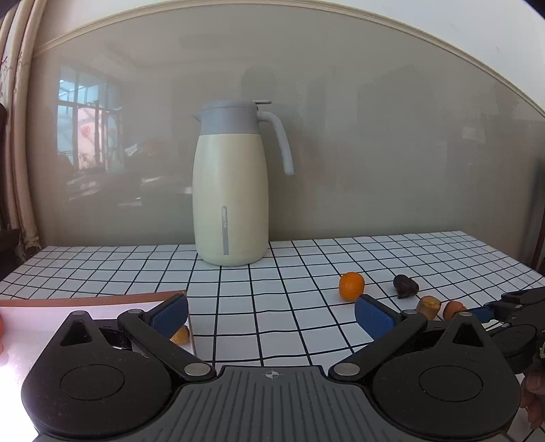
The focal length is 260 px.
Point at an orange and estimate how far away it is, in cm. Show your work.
Pixel: (352, 286)
Edges: (351, 271), (351, 302)
Size in the image = 302 - 271 = 31 px
Real size ≈ 4.0 cm
Depth = focal length × real size / size in the image = 260 × 4.0 / 31 = 33.5 cm
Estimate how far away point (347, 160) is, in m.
0.533
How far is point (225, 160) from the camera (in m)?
0.372
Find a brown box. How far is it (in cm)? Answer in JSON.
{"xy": [102, 301], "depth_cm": 23.4}
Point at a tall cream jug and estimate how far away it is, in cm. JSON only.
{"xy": [232, 190], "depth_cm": 38.4}
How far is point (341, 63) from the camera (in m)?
0.460
